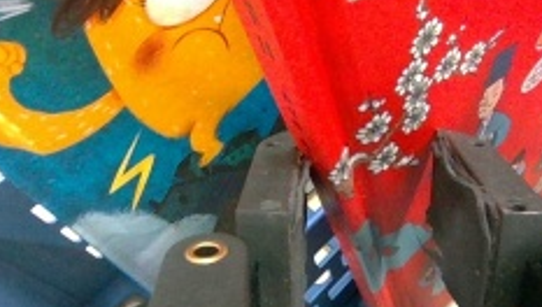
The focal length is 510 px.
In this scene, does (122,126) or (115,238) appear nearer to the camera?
(122,126)

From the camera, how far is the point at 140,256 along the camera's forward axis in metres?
0.184

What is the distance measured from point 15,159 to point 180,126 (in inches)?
1.82

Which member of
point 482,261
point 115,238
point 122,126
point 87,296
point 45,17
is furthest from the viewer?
point 87,296

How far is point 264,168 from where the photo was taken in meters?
0.084

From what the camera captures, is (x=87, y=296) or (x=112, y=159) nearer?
(x=112, y=159)

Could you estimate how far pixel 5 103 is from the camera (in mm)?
126

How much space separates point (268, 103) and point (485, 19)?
0.353ft

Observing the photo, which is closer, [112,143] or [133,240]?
[112,143]

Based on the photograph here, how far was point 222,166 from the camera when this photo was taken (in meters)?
0.184

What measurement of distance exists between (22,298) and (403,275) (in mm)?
125

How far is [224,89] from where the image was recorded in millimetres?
165

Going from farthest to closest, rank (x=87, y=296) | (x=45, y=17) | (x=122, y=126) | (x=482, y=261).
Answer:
(x=87, y=296) → (x=122, y=126) → (x=45, y=17) → (x=482, y=261)

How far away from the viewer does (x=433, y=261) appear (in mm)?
150

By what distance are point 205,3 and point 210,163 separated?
0.059 m

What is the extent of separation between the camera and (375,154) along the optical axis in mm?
84

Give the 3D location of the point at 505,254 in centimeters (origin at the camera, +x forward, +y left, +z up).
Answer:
(6.9, -3.4, -1.4)

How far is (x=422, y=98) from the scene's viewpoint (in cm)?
8.3

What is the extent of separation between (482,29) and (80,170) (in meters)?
0.114

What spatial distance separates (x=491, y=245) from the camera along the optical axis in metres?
0.071

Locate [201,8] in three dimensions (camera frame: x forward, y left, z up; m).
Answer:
(0.143, 0.019, 0.041)

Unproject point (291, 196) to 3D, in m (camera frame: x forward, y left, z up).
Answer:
(0.076, -0.003, -0.006)

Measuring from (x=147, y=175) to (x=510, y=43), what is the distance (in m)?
0.115
